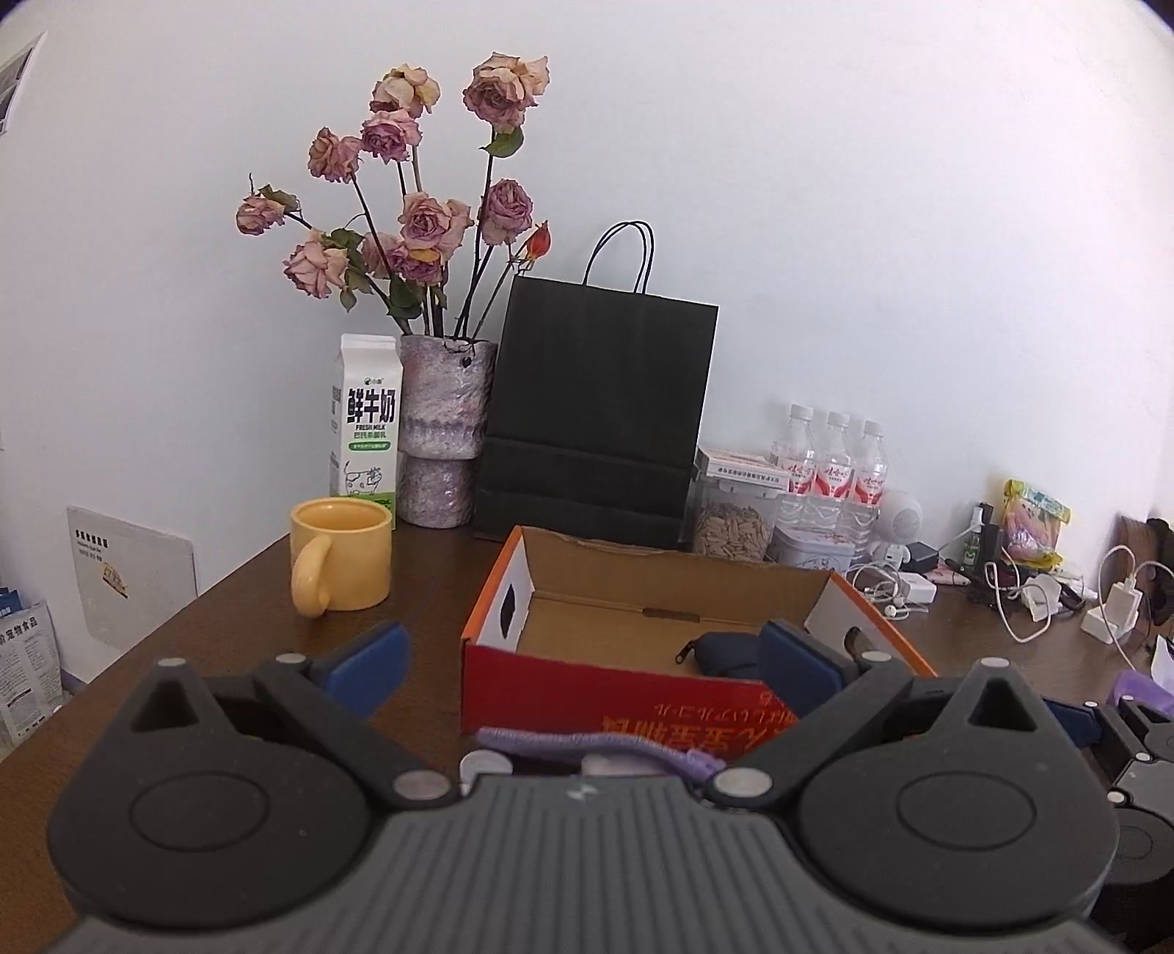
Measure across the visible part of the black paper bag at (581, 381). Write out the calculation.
Actual size ≈ 24.7 cm
Endpoints: (497, 368), (702, 401)
Size in the image = √((702 − 497)² + (401 − 368)²) = 208 px
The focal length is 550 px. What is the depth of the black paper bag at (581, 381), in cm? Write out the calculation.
Depth = focal length × actual size / size in the image = 550 × 24.7 / 208 = 65.3 cm
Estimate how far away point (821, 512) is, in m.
0.73
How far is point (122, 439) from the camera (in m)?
0.77
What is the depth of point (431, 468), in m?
0.66
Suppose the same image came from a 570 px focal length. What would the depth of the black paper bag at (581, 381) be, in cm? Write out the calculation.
Depth = focal length × actual size / size in the image = 570 × 24.7 / 208 = 67.7 cm
